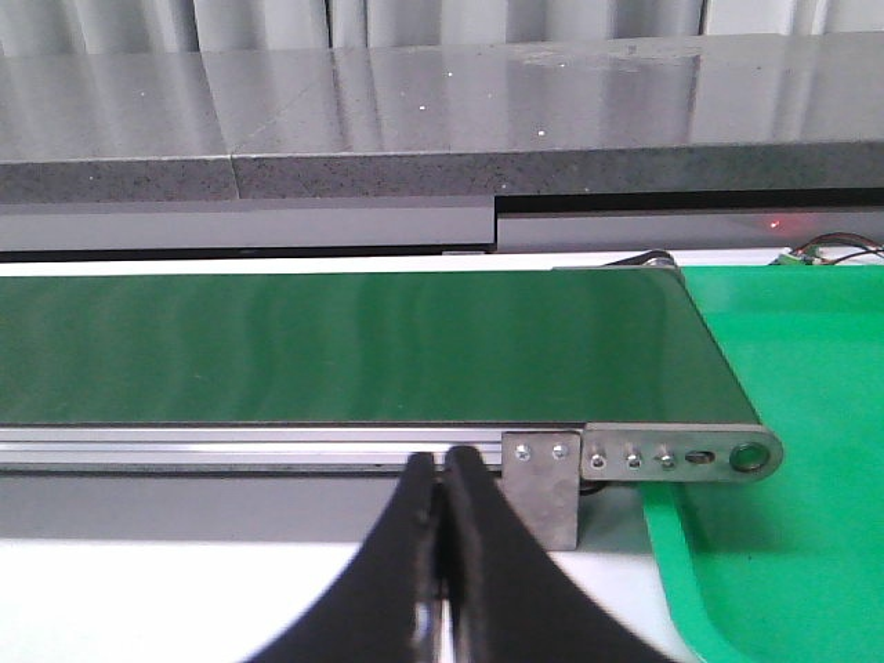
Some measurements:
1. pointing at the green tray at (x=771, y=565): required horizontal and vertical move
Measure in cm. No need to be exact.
14 centimetres right; 14 centimetres down.
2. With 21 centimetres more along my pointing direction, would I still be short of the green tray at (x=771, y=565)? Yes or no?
No.
